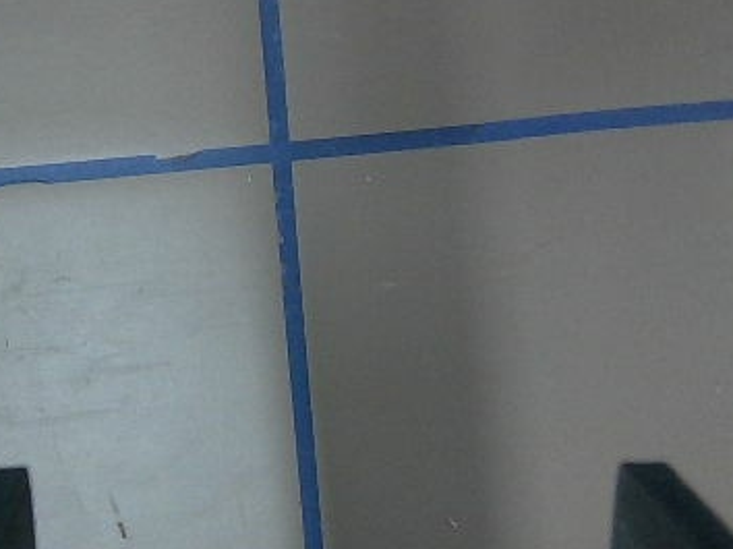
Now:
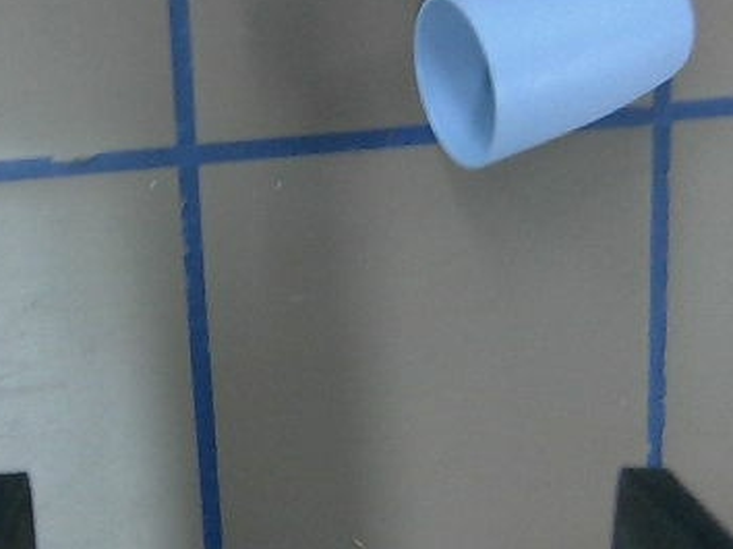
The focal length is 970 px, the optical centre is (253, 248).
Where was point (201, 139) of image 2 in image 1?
[294, 137]
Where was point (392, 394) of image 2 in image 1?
[480, 380]
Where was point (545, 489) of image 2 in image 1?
hidden
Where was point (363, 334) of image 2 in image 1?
[451, 321]
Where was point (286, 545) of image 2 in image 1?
[377, 522]
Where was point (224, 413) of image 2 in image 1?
[317, 395]
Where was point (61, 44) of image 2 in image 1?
[165, 49]
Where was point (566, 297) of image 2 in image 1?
[654, 287]
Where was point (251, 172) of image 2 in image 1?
[343, 167]
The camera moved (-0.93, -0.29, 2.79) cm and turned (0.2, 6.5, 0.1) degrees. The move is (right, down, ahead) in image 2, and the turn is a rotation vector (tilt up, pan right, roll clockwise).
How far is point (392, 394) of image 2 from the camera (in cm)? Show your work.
Match in image 1: (480, 380)
Lens distortion: small
Corrected for the turn = (480, 380) rotated by (-0.2, -6.5, -0.1) degrees = (367, 381)
Disparity in x = 367 - 392 = -25 px
Pixels from centre = 367 - 253 = 114 px
Depth = (focal length * move right - pixels from centre * move ahead) / disparity = (970 * (-0.93) - 114 * 2.79) / (-25) = (-902.1 - 318.06) / (-25) = -1220.16 / (-25) = 48.8 cm
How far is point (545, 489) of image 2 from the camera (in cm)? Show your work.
Match in image 1: hidden, so can't triangulate
Estimated depth ≈ 51.4 cm
